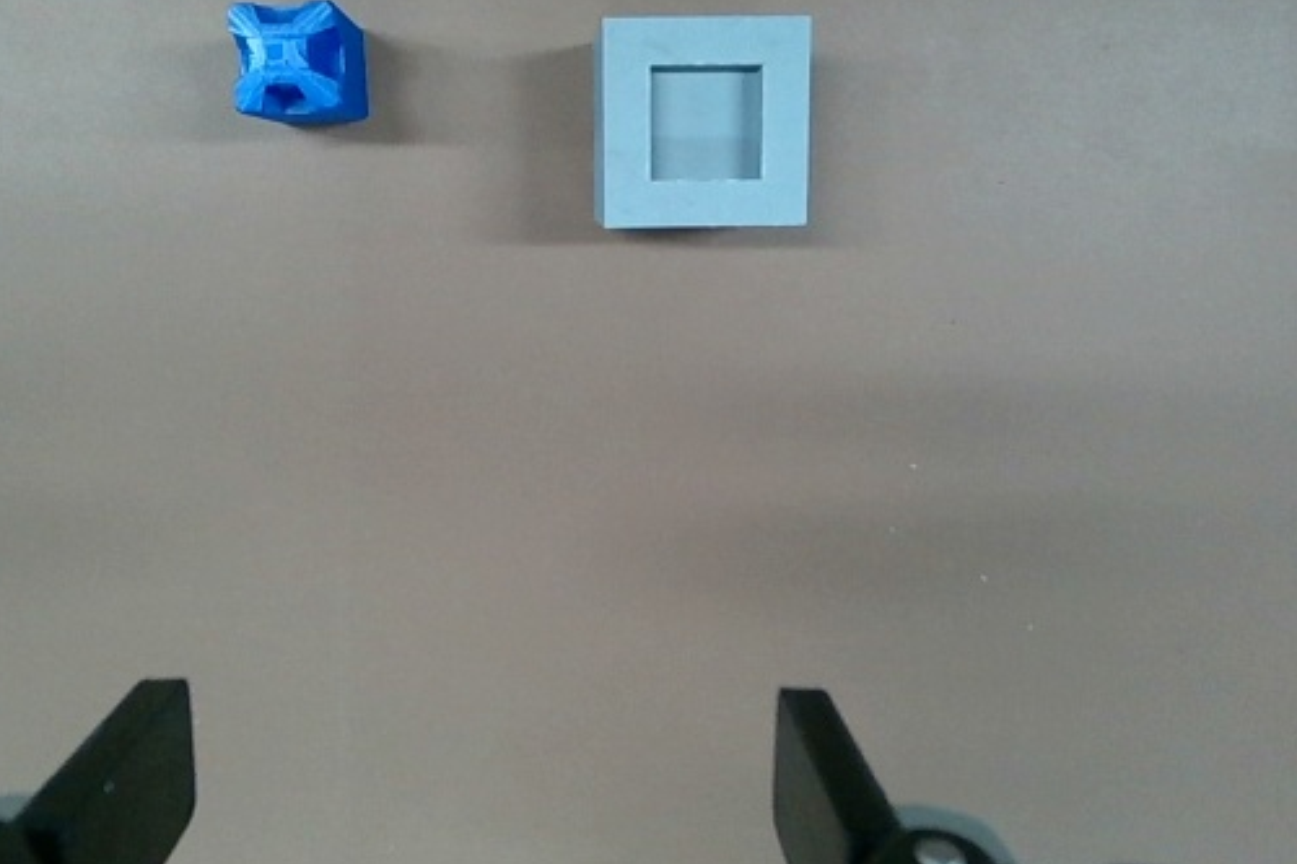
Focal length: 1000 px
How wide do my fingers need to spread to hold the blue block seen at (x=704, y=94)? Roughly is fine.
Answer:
93 millimeters
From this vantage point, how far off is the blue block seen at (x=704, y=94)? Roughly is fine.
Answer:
442 millimeters
